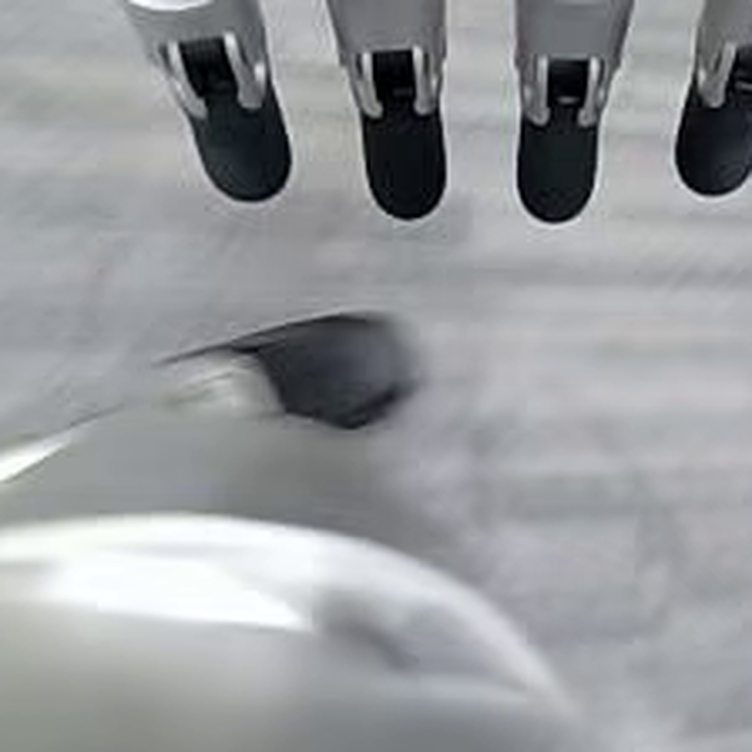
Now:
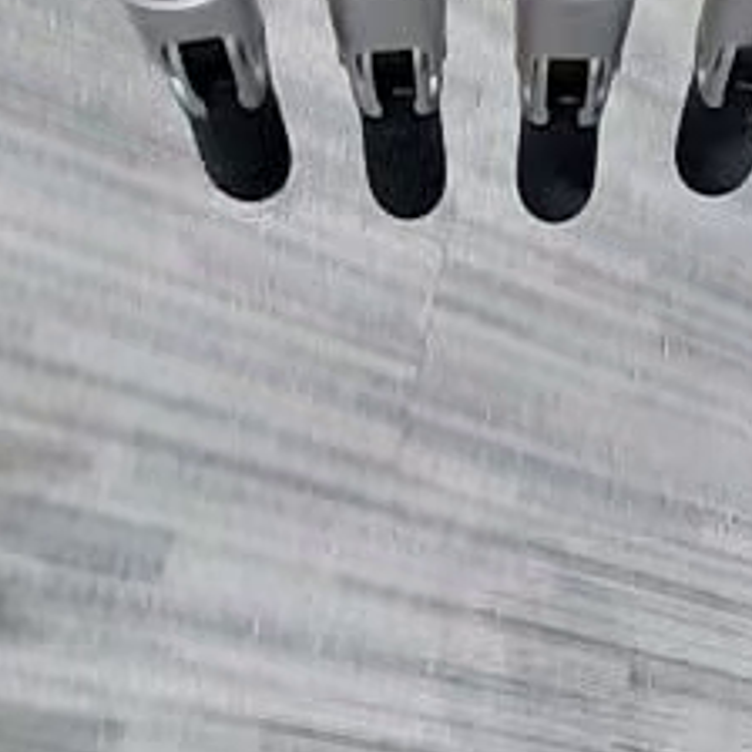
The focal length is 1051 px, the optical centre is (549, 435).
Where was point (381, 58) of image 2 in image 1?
on the gripper
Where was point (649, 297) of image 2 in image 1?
out of view
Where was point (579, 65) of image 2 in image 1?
on the gripper
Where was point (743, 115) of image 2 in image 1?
on the gripper
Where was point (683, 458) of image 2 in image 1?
out of view
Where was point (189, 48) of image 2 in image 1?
on the gripper
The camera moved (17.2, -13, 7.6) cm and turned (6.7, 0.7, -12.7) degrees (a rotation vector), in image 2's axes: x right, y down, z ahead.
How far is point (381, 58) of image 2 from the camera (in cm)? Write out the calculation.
In image 1: it moves with the camera, so can't triangulate
Depth by eye ≈ 15.7 cm
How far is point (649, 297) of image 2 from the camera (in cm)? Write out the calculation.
In image 1: out of view, so can't triangulate
Depth by eye ≈ 77.0 cm
